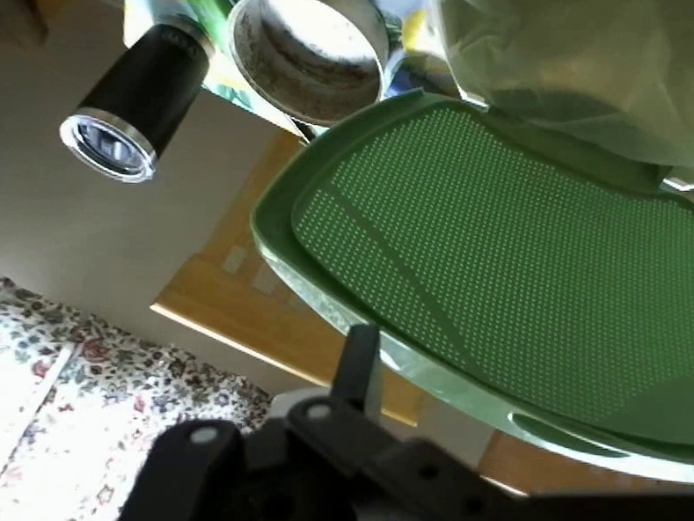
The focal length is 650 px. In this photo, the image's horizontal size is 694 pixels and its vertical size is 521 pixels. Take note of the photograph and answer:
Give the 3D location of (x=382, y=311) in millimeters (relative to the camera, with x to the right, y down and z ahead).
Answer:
(14, 20, 258)

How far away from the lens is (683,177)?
346 mm

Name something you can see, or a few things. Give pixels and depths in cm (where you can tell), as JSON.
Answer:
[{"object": "black cylinder", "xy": [148, 95], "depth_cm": 67.6}, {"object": "round ring", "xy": [309, 51]}, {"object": "lid", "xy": [529, 262], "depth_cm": 30.5}]

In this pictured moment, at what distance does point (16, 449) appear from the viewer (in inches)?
48.52

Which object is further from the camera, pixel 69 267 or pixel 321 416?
pixel 69 267

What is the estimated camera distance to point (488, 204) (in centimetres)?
32.1

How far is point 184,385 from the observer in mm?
1346

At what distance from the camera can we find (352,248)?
0.914 ft

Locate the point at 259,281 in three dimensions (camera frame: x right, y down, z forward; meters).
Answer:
(-0.119, 0.029, 0.931)

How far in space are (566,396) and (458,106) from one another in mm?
175

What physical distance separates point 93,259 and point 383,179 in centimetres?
119.7

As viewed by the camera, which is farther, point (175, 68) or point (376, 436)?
point (175, 68)

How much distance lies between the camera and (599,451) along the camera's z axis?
0.737ft

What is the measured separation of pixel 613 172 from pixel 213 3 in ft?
1.493

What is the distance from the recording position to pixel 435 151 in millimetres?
332

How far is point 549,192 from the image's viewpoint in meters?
0.337

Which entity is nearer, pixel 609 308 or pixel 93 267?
pixel 609 308

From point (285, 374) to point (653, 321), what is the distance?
1.156m
